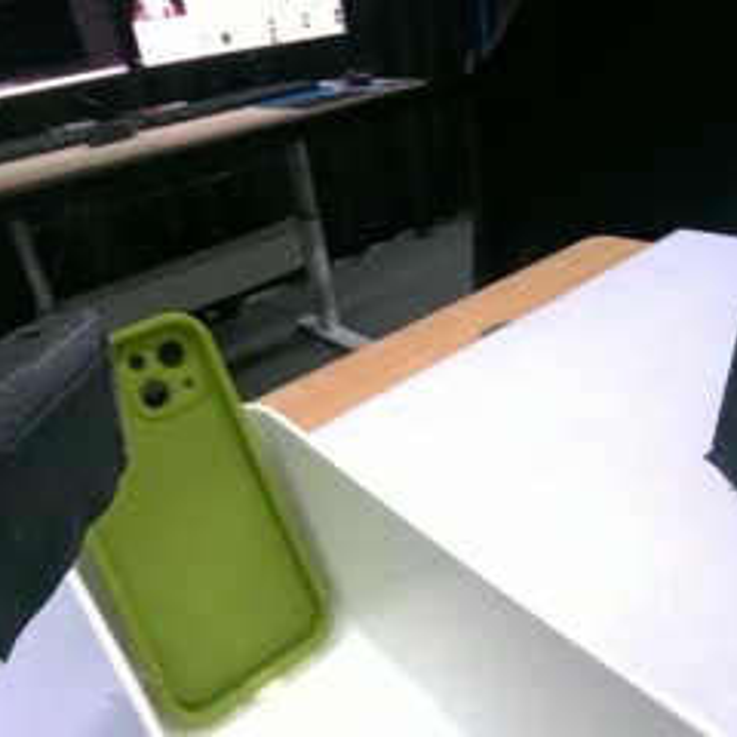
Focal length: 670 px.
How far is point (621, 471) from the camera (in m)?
0.36
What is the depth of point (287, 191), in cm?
220.1
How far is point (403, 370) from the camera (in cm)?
52.9
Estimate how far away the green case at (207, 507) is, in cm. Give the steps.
Actual size ≈ 7.4 cm
Endpoints: (93, 558), (270, 479)
Size in pixels = √((270 - 93)² + (558 - 479)²) = 194 px
Depth = focal length × actual size / size in pixels = 670 × 7.4 / 194 = 25.6 cm
